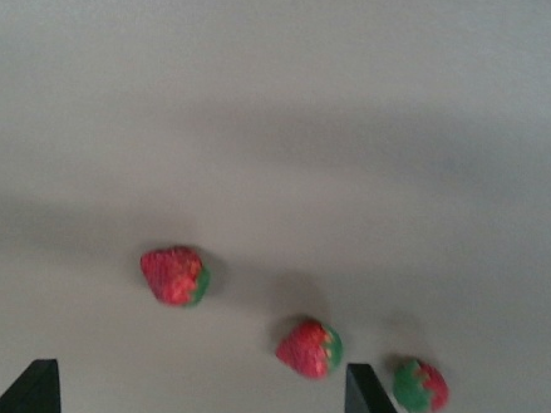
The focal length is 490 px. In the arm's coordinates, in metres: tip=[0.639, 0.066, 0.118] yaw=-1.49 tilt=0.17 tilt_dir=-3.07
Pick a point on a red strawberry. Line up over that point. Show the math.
Red strawberry: at (176, 274)
Going straight down, the gripper lands at: (218, 243)
Offset right in the image ≈ -0.022 m
Offset up in the image ≈ -0.008 m
Image right, in the arm's axes = (cos(yaw), sin(yaw)) = (cos(-1.49), sin(-1.49)) = (0.081, -0.997)
Image up, in the arm's axes = (-sin(yaw), cos(yaw)) = (0.997, 0.081)
Move = offset right × image right + offset up × image up = -0.022 × (0.081, -0.997) + (-0.008) × (0.997, 0.081) = (-0.010, 0.021) m
New position = tip + move = (0.639, 0.066) + (-0.010, 0.021) = (0.629, 0.087) m
Distance to move = √((-0.010)² + 0.021²) = 0.023 m
Lined up to begin with (within 0.02 m)? 0.023 ≥ 0.02, so no
